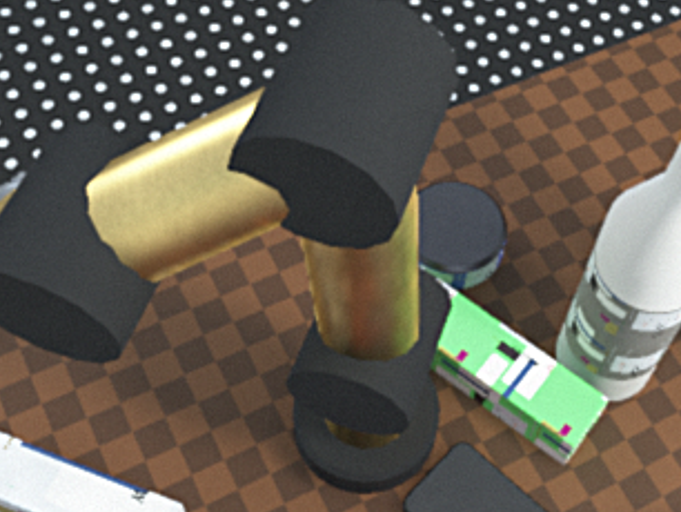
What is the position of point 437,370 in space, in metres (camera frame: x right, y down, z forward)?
(0.073, 0.086, 0.831)

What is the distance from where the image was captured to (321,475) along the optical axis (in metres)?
0.780

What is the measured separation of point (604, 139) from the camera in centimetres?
94.3

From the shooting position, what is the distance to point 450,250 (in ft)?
2.778

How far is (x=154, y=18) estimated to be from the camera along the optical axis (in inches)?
79.72

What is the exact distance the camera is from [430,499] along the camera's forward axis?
2.551 feet

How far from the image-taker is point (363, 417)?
26.74 inches

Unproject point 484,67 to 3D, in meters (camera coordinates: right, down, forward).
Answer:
(0.260, -0.342, 1.979)

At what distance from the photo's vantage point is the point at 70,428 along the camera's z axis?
0.814 metres

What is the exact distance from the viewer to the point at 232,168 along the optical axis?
0.486 metres
